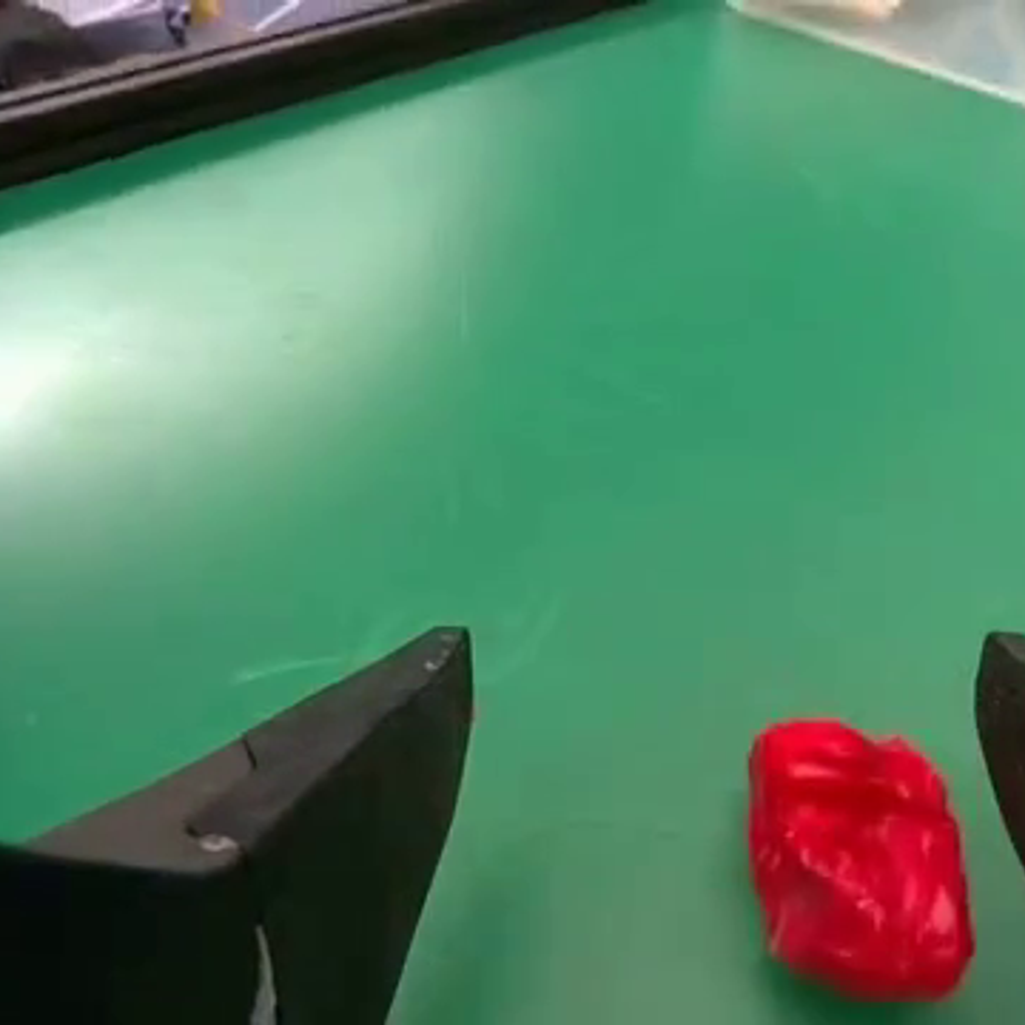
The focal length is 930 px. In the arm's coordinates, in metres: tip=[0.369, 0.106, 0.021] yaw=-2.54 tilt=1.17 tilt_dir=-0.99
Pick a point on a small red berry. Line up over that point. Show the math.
Small red berry: pixel (861, 858)
Spot straight below the gripper: (683, 819)
Offset right in the picture ≈ 0.019 m
Offset up in the picture ≈ -0.015 m
Picture right, in the arm's axes = (cos(yaw), sin(yaw)) = (cos(-2.54), sin(-2.54)) = (-0.824, -0.566)
Picture up, in the arm's axes = (-sin(yaw), cos(yaw)) = (0.566, -0.824)
Move = offset right · picture right + offset up · picture up = 0.019 · (-0.824, -0.566) + (-0.015) · (0.566, -0.824) = (-0.024, 0.002) m
Target = tip + move = (0.369, 0.106) + (-0.024, 0.002) = (0.345, 0.108) m
Distance to move = √((-0.024)² + 0.002²) = 0.024 m
Lined up before the move (within 0.02 m)? 0.024 ≥ 0.02, so no
